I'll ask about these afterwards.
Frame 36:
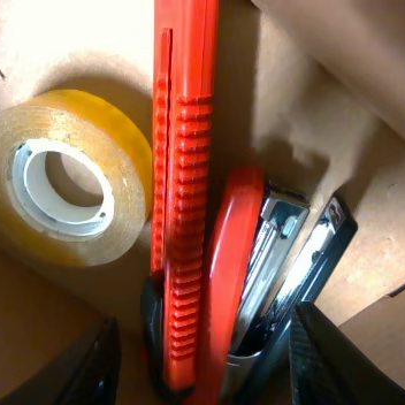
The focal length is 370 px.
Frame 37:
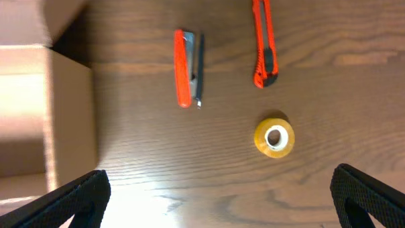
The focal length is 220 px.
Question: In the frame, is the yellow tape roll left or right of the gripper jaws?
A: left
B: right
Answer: B

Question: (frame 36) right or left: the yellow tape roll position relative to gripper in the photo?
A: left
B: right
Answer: A

